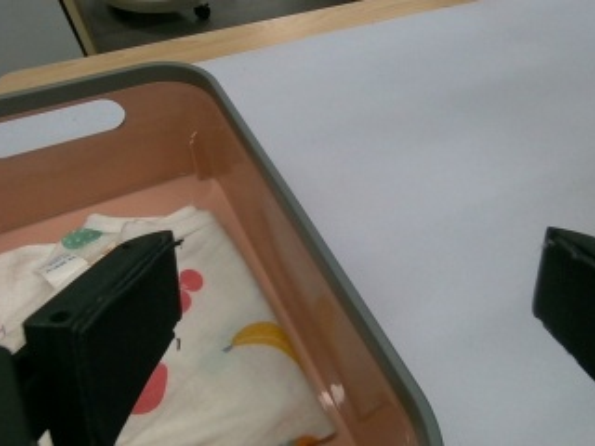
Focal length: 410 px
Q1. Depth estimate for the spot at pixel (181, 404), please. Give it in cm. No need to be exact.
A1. 19 centimeters

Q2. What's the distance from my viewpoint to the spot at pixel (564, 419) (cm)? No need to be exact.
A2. 20 centimeters

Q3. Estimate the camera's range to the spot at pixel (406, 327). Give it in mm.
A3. 236 millimeters

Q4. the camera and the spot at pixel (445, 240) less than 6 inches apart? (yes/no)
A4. No

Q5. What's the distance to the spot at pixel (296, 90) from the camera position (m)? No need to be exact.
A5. 0.38 meters

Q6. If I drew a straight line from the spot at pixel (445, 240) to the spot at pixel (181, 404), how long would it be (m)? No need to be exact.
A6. 0.19 meters

